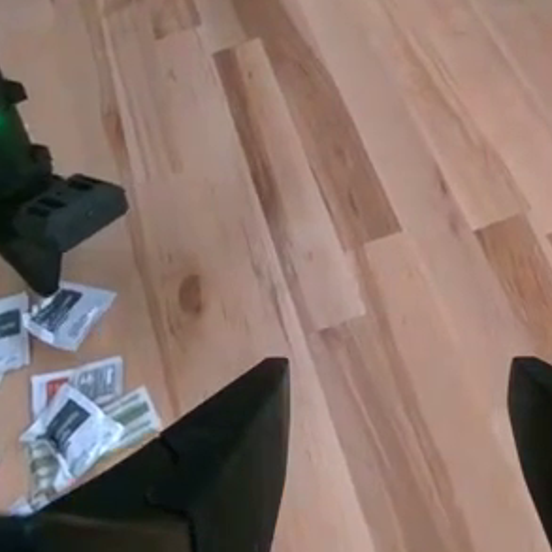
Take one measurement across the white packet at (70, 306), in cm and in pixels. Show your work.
Physical size ≈ 4.5 cm
Endpoints: (45, 341), (85, 287)
Apparent size = √((85 − 45)² + (341 − 287)²) = 67 px
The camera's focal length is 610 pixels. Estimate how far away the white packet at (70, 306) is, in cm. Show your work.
Distance = focal length × physical size ÷ apparent size = 610 × 4.5 ÷ 67 = 41.0 cm
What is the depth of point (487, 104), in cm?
46.7
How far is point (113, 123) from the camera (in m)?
0.50
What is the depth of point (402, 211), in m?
0.43
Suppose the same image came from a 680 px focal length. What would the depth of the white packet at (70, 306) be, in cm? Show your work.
Distance = focal length × physical size ÷ apparent size = 680 × 4.5 ÷ 67 = 45.7 cm
